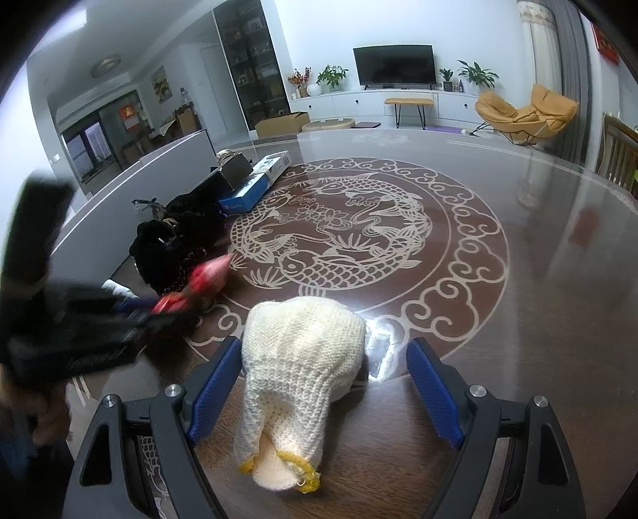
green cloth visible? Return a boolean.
False
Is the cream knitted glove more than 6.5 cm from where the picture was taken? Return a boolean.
True
